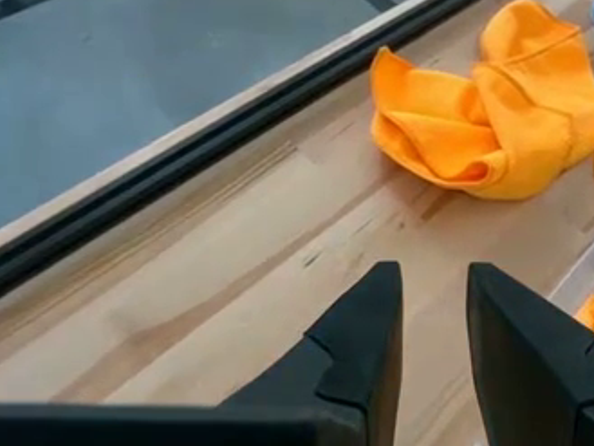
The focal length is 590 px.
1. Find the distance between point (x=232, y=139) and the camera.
around 45.0 centimetres
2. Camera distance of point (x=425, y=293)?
around 40.4 centimetres
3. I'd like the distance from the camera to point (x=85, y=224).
around 40.8 centimetres
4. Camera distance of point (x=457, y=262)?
around 41.6 centimetres
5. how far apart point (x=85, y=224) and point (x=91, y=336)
around 7.3 centimetres
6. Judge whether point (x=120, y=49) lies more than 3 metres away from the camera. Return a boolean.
false
